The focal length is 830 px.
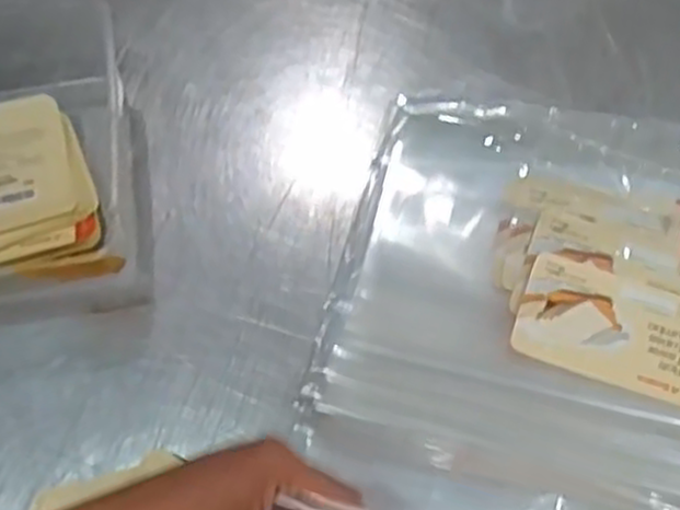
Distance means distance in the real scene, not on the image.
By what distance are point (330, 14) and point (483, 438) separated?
33.5 cm

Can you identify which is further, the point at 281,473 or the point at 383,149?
the point at 383,149

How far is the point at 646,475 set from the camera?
50.2cm

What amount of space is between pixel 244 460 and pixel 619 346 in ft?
0.831

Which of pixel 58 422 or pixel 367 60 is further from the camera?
pixel 367 60

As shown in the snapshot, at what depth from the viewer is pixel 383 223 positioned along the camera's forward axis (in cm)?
56.8

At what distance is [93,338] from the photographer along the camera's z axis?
0.570 m

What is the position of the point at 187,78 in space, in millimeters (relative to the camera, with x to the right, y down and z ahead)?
(-107, -126, 636)

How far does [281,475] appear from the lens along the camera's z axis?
0.375 meters

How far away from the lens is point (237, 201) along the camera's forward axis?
597 millimetres

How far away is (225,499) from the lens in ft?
1.197

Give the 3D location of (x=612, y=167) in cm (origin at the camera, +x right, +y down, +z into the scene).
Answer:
(18.6, -6.0, 55.5)

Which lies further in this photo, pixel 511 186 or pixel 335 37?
pixel 335 37

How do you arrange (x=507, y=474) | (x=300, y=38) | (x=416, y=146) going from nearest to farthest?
(x=507, y=474) → (x=416, y=146) → (x=300, y=38)

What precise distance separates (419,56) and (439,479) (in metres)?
0.312

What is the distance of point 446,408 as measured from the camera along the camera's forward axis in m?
0.530

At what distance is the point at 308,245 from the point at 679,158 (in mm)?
260

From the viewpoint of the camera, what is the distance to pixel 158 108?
24.61 inches

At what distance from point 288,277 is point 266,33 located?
0.195m

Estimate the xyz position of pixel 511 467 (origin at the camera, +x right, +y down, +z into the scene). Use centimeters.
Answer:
(11.3, 14.0, 52.8)

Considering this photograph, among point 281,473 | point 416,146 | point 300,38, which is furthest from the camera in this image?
point 300,38

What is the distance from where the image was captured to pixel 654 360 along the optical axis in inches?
19.36

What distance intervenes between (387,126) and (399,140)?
17 millimetres
